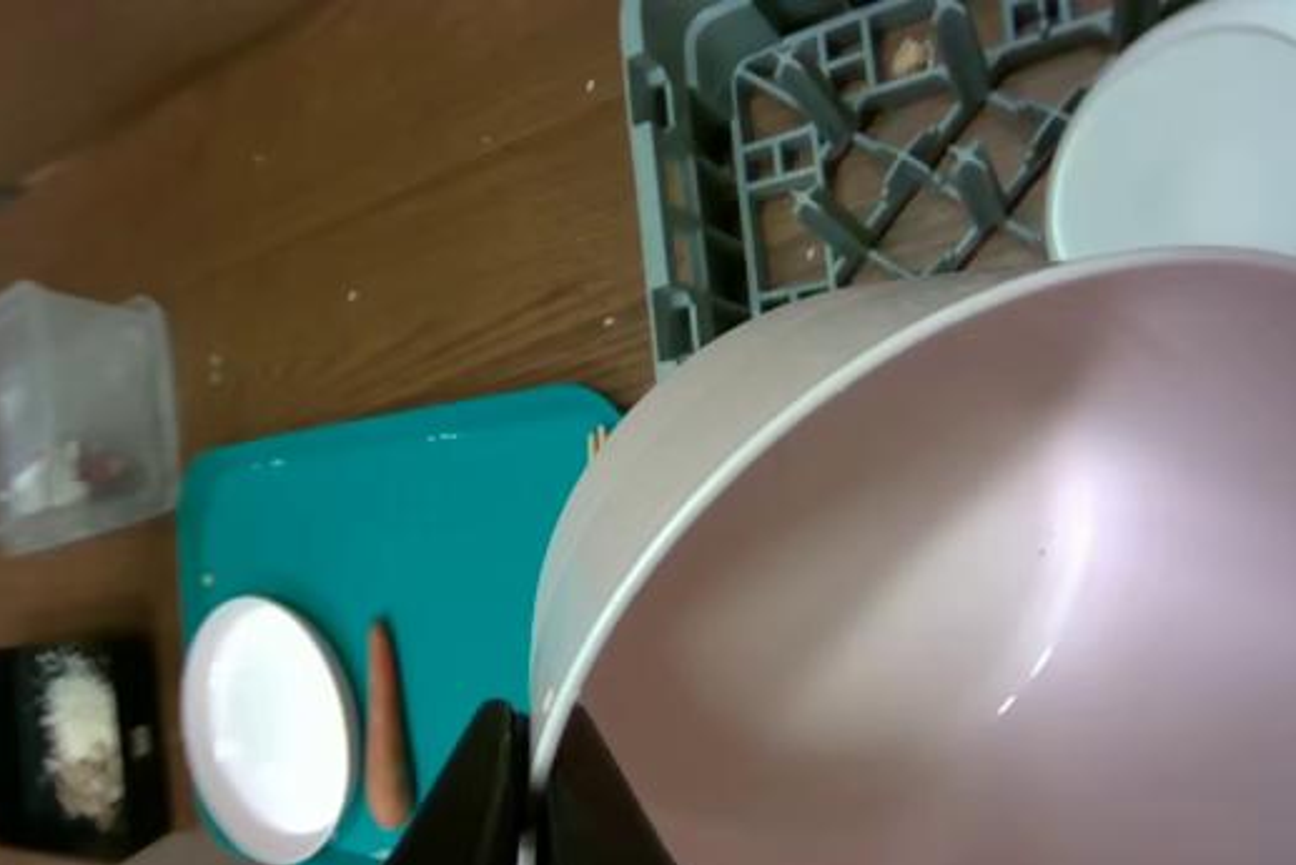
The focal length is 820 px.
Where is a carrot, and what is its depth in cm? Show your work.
Location: (382, 743)
Endpoints: (389, 635), (389, 828)
Apparent size = 828 - 635 = 193 px
Physical size: about 11.7 cm
Distance from the camera = focal length * physical size / apparent size = 820 * 11.7 / 193 = 49.7 cm
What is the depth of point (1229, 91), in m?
0.213
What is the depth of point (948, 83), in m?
0.337
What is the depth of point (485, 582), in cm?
48.8
